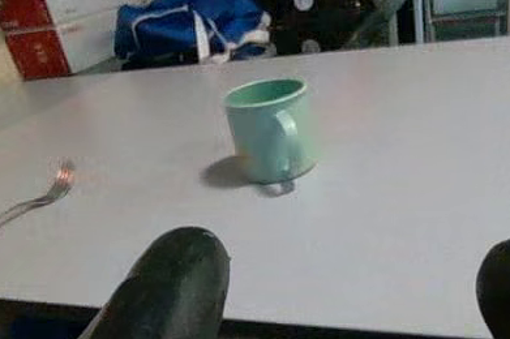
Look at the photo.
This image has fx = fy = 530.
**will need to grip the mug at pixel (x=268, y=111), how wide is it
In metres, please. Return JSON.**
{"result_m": 0.068}

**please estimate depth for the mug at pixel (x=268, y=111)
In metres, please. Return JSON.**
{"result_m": 0.440}

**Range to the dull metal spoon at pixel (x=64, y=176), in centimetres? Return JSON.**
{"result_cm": 54.0}

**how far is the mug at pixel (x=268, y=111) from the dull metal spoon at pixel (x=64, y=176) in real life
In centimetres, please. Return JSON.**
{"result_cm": 24.2}

